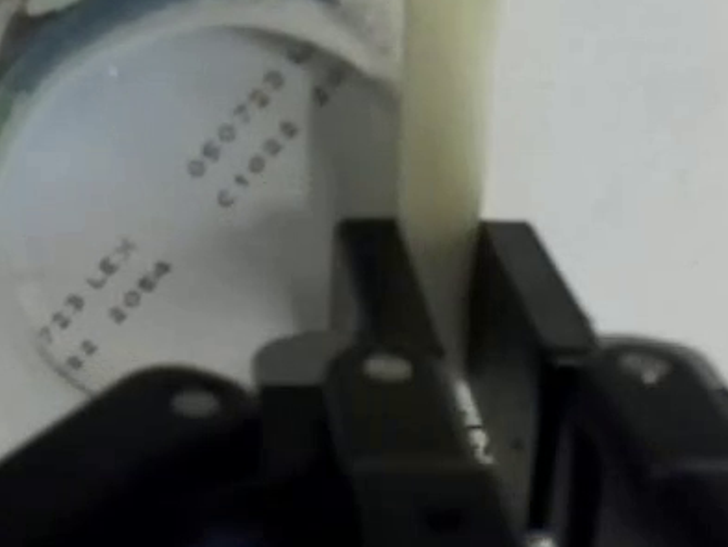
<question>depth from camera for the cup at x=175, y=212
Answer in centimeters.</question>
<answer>17 centimeters, roughly.</answer>
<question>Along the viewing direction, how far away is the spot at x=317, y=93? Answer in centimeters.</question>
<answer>The depth is 17 centimeters.</answer>
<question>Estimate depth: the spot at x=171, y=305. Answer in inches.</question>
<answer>I'd estimate 7 inches.</answer>
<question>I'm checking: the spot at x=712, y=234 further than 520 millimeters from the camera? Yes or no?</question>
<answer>no</answer>
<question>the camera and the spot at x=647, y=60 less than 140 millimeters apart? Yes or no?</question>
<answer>no</answer>
